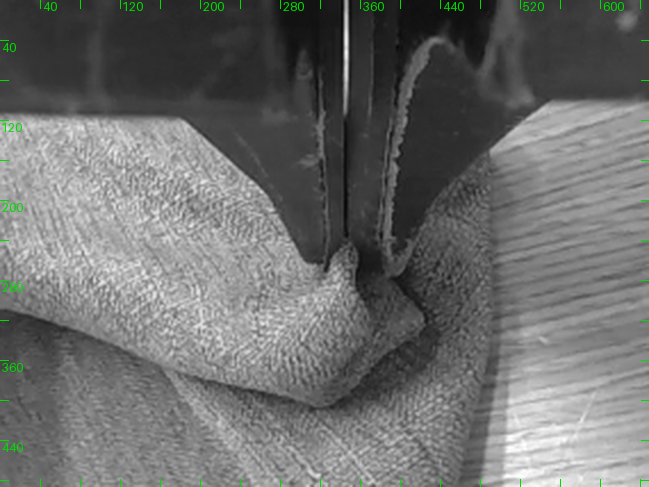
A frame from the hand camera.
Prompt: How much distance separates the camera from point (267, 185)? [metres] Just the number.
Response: 0.107

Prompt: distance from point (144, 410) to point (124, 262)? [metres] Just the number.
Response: 0.034

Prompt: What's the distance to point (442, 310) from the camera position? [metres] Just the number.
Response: 0.147

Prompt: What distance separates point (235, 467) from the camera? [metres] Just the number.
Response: 0.166

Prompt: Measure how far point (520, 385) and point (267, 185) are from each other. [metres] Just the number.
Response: 0.062

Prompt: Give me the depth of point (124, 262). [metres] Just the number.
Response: 0.166

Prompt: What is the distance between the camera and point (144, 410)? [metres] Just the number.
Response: 0.181

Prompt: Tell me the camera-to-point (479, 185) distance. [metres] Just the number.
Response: 0.154

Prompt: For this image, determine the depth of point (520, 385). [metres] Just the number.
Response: 0.145

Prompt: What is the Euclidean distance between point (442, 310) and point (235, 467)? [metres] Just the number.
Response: 0.051

